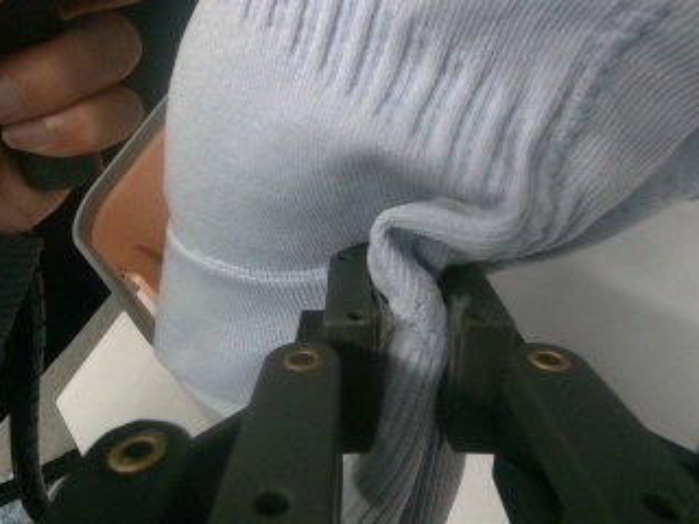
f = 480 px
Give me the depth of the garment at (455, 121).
Around 0.080m
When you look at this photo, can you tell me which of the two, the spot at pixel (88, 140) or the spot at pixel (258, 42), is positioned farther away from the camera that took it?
The spot at pixel (88, 140)
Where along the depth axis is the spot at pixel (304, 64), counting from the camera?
Around 0.085m
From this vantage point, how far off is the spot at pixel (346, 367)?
Around 0.078m
